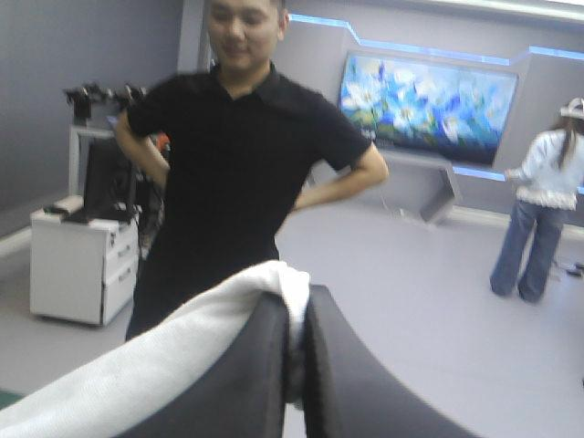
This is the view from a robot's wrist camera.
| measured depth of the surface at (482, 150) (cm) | 397 |
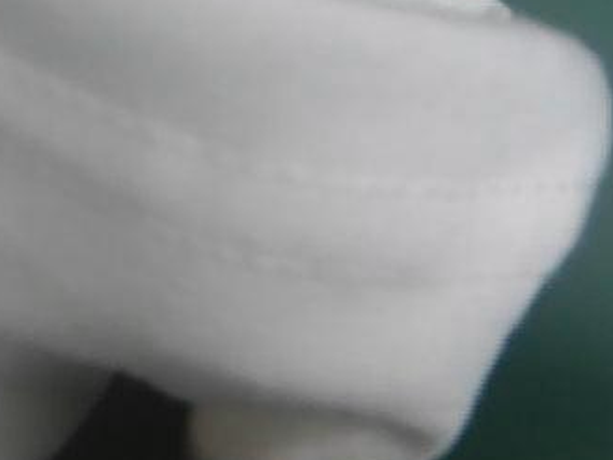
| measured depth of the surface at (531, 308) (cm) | 13 |
